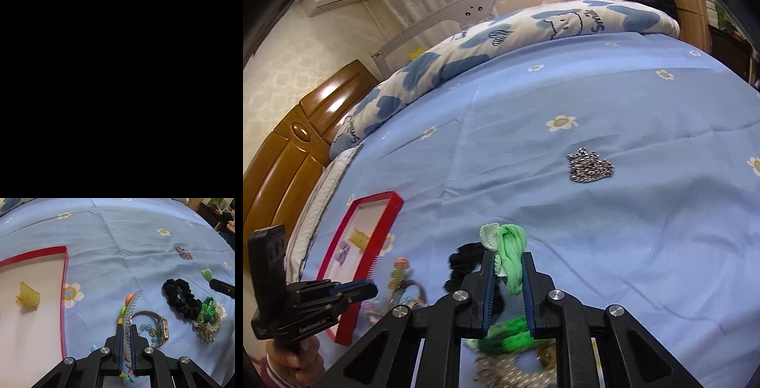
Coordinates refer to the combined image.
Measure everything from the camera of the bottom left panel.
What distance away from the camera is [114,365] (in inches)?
2.67

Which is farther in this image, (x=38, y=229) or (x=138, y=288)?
(x=38, y=229)

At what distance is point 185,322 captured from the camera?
0.578ft

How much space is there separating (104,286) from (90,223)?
0.21 meters

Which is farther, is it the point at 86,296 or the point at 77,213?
the point at 77,213

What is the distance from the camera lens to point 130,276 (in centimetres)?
20.8

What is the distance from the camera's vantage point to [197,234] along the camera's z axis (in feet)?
1.32

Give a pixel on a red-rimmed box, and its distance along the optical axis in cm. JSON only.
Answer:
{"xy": [49, 283], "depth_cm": 17.8}

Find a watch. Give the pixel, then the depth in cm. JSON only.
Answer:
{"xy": [162, 328], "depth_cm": 15.0}

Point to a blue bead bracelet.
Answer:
(146, 328)

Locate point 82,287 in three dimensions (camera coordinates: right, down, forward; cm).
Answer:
(-5.7, -0.9, 18.5)

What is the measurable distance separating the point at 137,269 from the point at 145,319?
99 millimetres

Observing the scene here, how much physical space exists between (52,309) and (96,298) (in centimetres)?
7.1

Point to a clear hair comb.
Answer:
(132, 304)

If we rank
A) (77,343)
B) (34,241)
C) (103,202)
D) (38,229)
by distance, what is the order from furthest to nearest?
(103,202) > (38,229) > (34,241) > (77,343)

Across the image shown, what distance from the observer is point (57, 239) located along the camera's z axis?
0.775 ft

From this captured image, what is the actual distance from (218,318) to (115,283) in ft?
0.76

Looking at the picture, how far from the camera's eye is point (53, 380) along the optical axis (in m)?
0.05

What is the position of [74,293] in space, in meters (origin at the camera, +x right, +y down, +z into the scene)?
(-0.068, 0.001, 0.176)

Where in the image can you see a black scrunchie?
(181, 298)

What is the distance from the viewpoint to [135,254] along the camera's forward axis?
0.24 m

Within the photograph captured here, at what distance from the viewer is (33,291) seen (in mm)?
148
